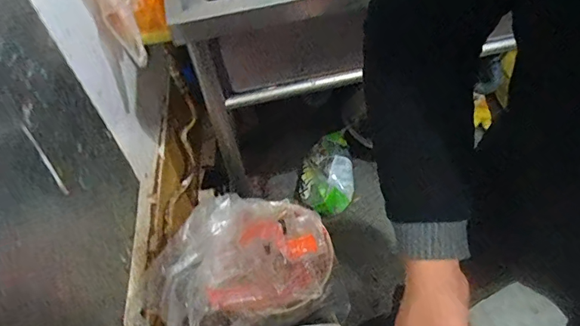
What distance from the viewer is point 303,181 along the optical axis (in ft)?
4.875

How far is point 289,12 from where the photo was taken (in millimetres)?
831

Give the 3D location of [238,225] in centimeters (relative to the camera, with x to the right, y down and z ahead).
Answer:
(-11.9, 14.8, 102.4)

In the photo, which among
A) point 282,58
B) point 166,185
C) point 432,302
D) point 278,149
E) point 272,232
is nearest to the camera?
point 432,302

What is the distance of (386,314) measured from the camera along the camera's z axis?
1247 mm

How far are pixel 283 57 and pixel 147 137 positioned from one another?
1.524 feet

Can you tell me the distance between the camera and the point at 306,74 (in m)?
1.008

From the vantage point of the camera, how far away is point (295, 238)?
1020 millimetres

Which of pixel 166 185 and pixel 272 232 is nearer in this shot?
pixel 272 232

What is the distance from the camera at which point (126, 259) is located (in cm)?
89.5

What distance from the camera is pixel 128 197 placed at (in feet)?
3.081

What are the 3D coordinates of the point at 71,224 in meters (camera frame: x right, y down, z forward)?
(-0.357, 0.102, 0.718)

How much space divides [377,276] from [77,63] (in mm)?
992

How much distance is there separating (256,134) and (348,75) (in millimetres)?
517

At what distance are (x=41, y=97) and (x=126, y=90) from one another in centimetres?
37.0

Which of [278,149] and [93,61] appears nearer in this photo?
[93,61]

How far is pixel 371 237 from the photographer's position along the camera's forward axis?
1404mm

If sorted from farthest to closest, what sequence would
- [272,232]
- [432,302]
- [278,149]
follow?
[278,149], [272,232], [432,302]

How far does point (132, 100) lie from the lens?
3.478ft

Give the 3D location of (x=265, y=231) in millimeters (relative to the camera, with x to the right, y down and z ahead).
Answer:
(-58, 167, 1056)

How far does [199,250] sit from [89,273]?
0.876 ft

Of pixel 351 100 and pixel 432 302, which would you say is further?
pixel 351 100

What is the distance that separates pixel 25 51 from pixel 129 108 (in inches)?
15.74
